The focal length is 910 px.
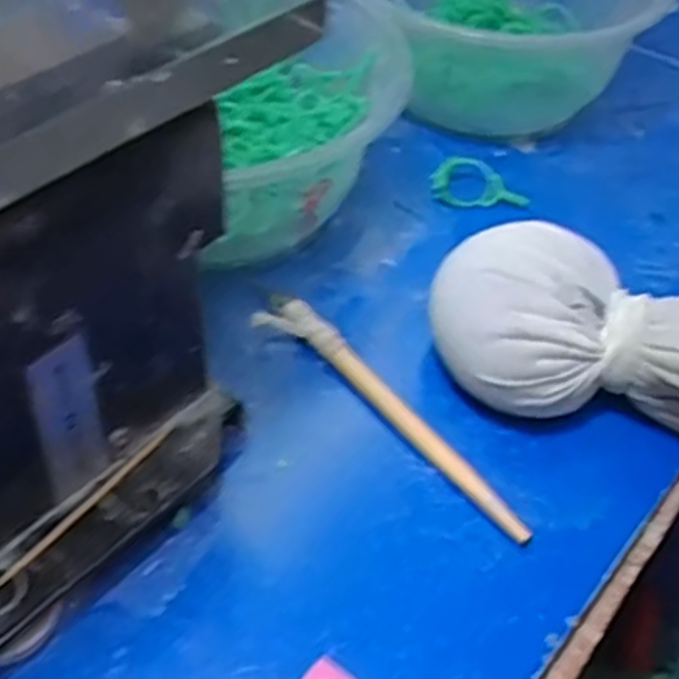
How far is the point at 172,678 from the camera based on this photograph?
0.721 feet

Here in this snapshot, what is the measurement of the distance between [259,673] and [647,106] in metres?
0.294

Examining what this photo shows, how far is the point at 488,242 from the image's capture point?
27.5cm

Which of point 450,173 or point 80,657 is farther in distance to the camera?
point 450,173

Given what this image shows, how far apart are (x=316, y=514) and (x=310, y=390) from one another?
0.142 ft

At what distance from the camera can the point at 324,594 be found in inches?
9.24

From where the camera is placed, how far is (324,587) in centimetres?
23.6

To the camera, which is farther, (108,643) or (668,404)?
(668,404)

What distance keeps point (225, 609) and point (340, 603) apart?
0.095 feet

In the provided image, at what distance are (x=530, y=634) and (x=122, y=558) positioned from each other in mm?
105

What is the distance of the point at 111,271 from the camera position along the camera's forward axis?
0.192m

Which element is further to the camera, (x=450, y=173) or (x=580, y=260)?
(x=450, y=173)

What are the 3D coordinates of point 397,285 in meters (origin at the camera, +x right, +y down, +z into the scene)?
(0.020, -0.019, 0.311)

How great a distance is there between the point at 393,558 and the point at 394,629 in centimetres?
1.9

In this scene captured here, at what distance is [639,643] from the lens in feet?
1.142

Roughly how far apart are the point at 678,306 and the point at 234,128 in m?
0.155

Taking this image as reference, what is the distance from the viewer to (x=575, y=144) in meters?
0.363

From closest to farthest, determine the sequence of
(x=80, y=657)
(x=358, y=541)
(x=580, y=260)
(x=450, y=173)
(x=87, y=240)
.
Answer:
1. (x=87, y=240)
2. (x=80, y=657)
3. (x=358, y=541)
4. (x=580, y=260)
5. (x=450, y=173)

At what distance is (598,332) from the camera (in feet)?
0.854

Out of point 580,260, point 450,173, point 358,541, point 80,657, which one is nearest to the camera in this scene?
point 80,657

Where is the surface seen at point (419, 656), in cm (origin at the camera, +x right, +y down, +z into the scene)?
(2.0, 7.7, 22.5)

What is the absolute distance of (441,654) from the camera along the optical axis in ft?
0.737

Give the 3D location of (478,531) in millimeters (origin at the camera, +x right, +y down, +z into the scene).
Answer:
(38, 52, 248)
